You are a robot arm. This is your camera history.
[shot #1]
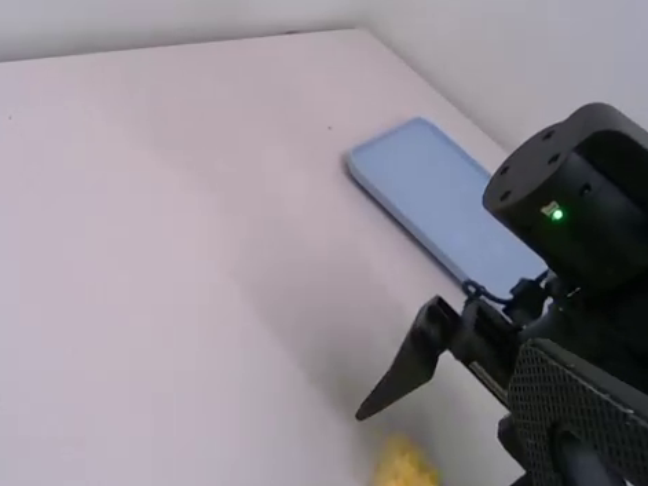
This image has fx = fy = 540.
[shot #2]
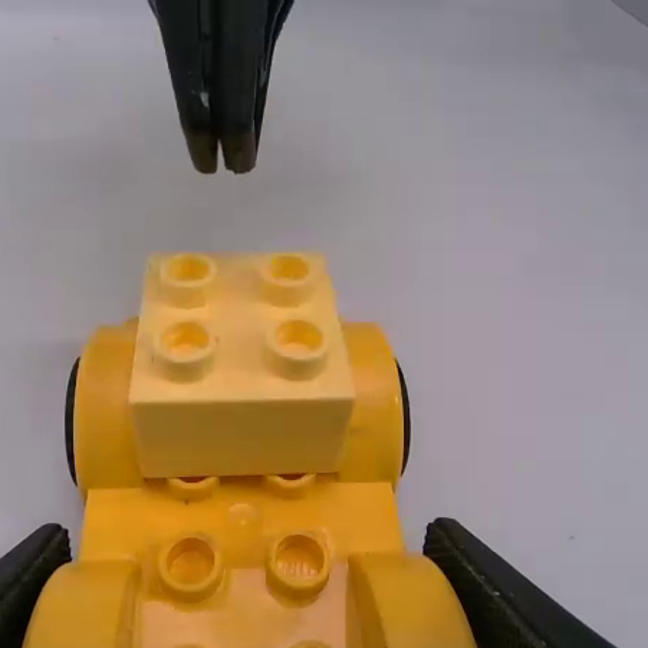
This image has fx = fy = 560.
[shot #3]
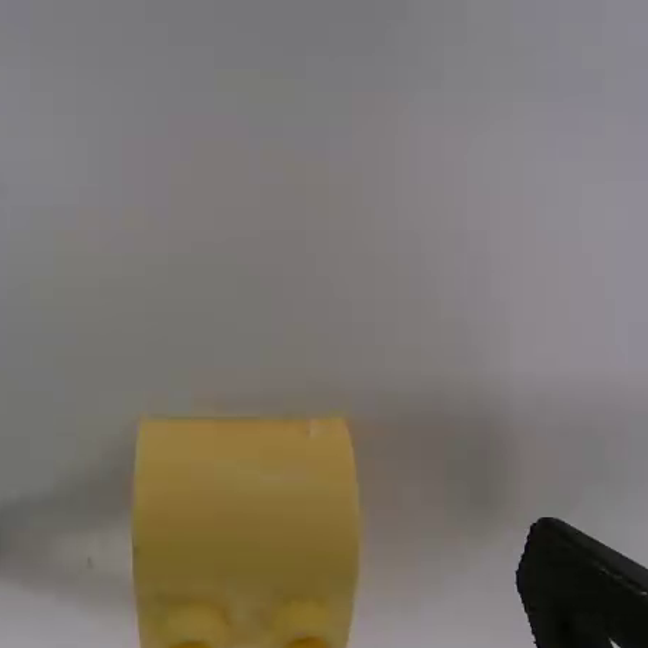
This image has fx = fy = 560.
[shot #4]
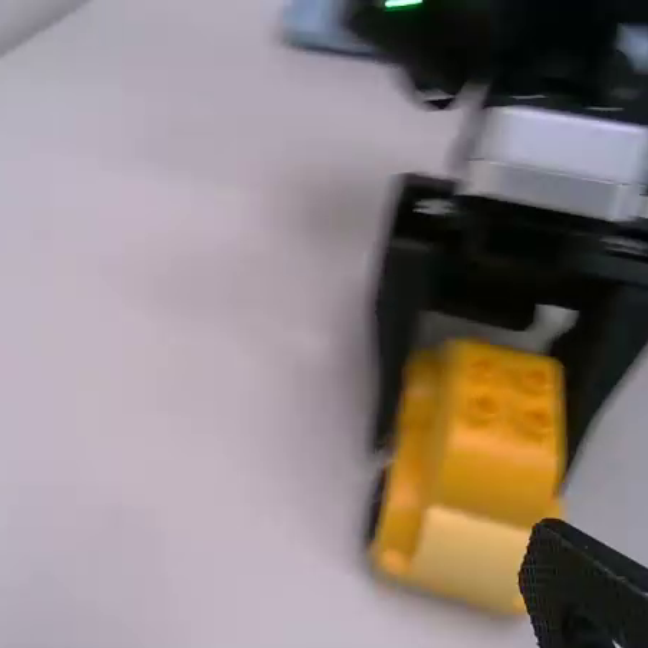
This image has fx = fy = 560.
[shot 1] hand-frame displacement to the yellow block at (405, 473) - 0.091 metres right, 0.224 metres down and 0.137 metres forward
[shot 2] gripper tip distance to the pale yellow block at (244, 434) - 0.024 metres
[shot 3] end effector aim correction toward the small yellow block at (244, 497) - 0.001 metres left and 0.019 metres up
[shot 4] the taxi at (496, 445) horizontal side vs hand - Right
